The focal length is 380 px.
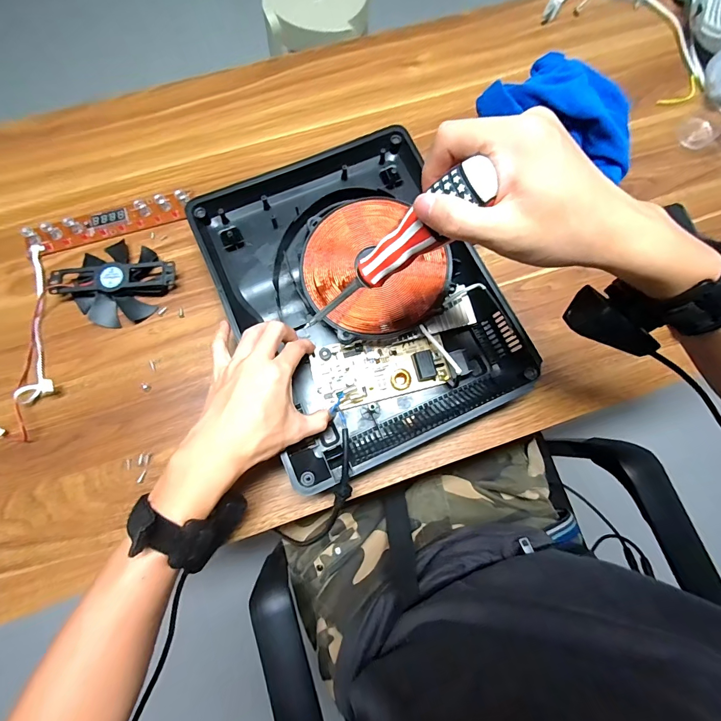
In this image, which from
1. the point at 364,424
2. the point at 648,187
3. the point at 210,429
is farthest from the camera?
the point at 648,187

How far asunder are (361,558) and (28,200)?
64.3 cm

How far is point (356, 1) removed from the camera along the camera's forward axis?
0.986 m

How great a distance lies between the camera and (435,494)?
55.0cm

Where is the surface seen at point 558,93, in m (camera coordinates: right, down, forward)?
(0.229, -0.309, 0.437)

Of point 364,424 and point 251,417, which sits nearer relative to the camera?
point 251,417

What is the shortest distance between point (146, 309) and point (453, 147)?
1.265 feet

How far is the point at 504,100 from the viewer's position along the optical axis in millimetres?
458

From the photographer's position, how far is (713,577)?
0.471 metres

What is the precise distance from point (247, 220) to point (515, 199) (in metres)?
0.331

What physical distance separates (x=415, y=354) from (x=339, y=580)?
329 millimetres

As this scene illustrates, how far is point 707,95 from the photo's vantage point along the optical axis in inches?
21.20

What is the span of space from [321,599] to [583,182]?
1.760 feet

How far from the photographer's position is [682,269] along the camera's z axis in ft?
0.728

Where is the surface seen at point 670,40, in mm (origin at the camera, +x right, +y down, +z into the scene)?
(479, -494, 582)

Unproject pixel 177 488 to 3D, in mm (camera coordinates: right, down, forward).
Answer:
(-139, 97, 286)

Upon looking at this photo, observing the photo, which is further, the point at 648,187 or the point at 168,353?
the point at 648,187

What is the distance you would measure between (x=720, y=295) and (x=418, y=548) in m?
0.461

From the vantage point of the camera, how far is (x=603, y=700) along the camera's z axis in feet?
0.744

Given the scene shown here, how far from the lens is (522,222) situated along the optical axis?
0.692 feet

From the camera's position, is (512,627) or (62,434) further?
(62,434)

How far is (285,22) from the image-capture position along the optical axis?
0.958 meters

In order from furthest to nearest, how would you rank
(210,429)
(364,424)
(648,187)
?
(648,187) → (364,424) → (210,429)
